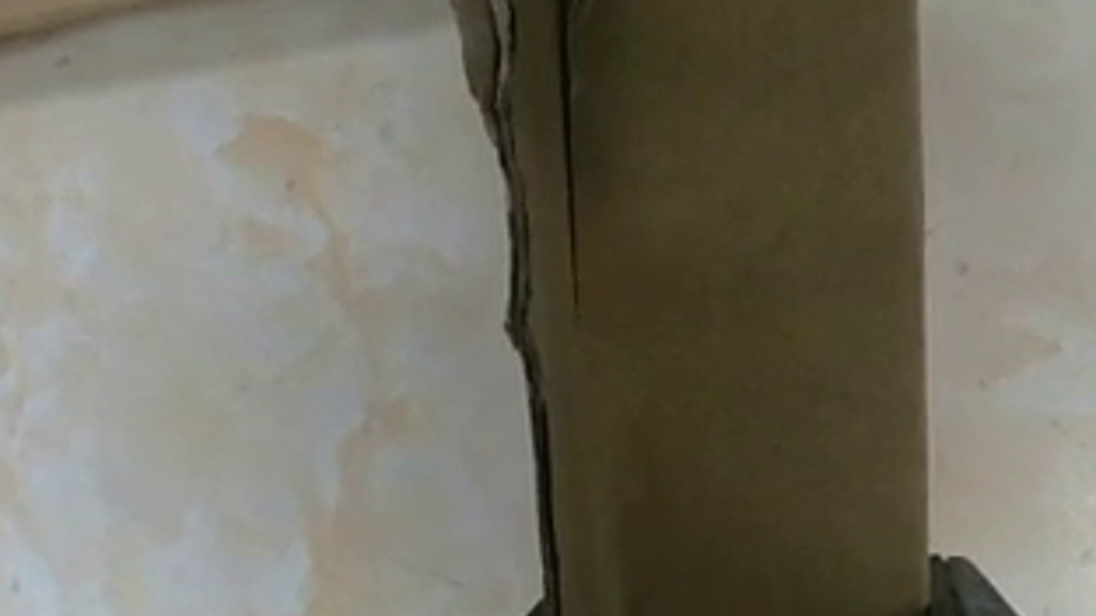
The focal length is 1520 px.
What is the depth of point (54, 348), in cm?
28.9
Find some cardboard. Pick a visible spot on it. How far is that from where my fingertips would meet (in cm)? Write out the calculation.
Where the fingertips would meet: at (777, 558), depth ≈ 14.9 cm
Cardboard: at (695, 89), depth ≈ 11.9 cm
Ahead = object depth - fingertip depth = 11.9 - 14.9 = -3.0 cm
Right of the fingertips ≈ -0.6 cm
Down from the fingertips ≈ -4.1 cm
Straight-line distance = sqrt(ahead^2 + right^2 + down^2) = sqrt((-3.0)^2 + (-0.6)^2 + (-4.1)^2) = 5.1 cm
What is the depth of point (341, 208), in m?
0.278
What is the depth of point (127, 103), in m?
0.283
